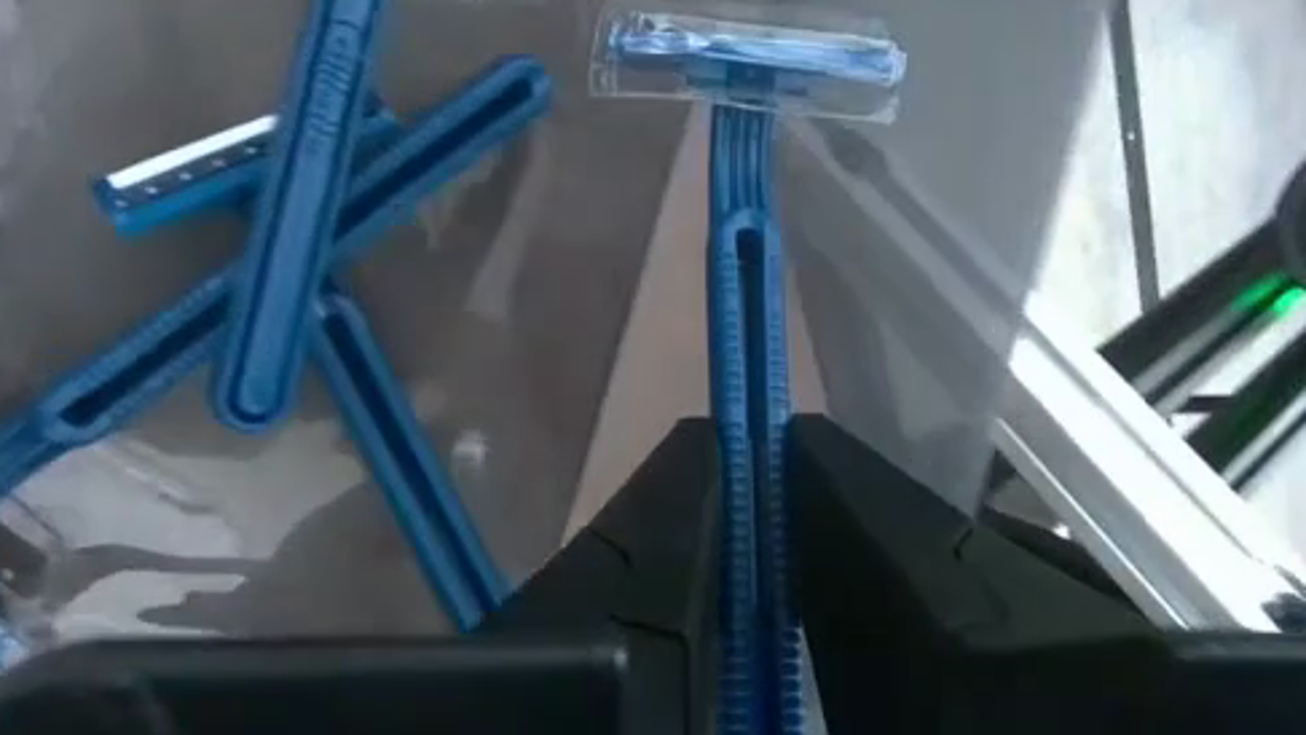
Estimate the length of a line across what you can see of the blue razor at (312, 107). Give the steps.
True span ≈ 1.0 cm
Opposite edges: (285, 101), (360, 119)
Apparent span = √((360 − 285)² + (119 − 101)²) = 77 px
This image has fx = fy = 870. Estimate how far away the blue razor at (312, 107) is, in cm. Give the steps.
Depth = focal length × true span ÷ apparent span = 870 × 1.0 ÷ 77 = 11.3 cm
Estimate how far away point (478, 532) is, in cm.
16.5
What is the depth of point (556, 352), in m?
0.169
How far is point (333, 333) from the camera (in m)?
0.137
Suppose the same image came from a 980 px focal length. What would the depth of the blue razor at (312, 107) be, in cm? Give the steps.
Depth = focal length × true span ÷ apparent span = 980 × 1.0 ÷ 77 = 12.7 cm
